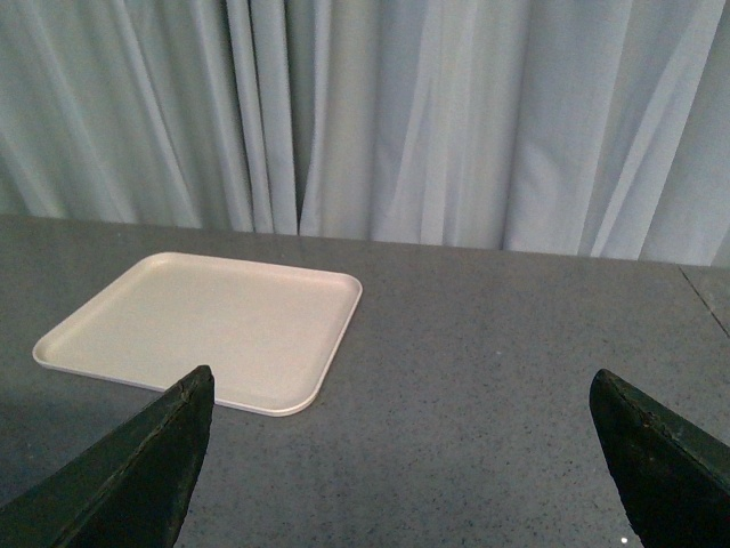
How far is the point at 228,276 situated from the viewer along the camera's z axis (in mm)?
602

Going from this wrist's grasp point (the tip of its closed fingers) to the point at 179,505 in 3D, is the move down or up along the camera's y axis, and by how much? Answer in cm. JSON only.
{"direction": "down", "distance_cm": 2.0}

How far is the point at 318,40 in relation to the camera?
0.53 meters

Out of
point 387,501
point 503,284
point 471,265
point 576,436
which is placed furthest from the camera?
point 471,265

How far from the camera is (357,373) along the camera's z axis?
44.7 cm

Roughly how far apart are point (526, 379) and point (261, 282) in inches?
13.39

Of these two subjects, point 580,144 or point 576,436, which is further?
point 580,144

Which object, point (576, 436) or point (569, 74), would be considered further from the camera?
point (569, 74)

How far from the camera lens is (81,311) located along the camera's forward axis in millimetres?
531

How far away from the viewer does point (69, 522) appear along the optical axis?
2.30 inches

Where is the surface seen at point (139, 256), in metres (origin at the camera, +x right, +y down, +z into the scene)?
(-0.332, -0.034, 0.665)

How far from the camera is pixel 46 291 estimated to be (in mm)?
585

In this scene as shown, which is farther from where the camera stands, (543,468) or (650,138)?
(650,138)

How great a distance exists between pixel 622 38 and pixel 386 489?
478 millimetres

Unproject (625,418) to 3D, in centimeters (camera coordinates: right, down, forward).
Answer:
(5.0, 2.7, 8.6)

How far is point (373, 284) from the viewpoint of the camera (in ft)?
1.92

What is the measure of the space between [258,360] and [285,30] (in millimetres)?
392

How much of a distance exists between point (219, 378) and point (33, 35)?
0.54m

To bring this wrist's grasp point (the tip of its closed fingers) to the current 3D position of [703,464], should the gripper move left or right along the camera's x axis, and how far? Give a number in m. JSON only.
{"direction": "right", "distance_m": 0.045}

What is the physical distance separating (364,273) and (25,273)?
472 millimetres

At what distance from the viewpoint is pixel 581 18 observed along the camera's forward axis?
45.9 cm

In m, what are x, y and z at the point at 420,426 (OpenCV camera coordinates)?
(0.047, 0.127, 0.391)

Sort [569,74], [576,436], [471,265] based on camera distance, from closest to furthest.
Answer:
[576,436]
[569,74]
[471,265]

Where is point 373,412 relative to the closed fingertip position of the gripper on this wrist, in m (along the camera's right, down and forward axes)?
(-0.001, 0.096, 0.304)

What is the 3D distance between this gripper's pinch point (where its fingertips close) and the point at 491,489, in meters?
0.29

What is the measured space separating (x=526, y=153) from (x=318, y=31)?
289 millimetres

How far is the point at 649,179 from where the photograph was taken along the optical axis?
53.7 centimetres
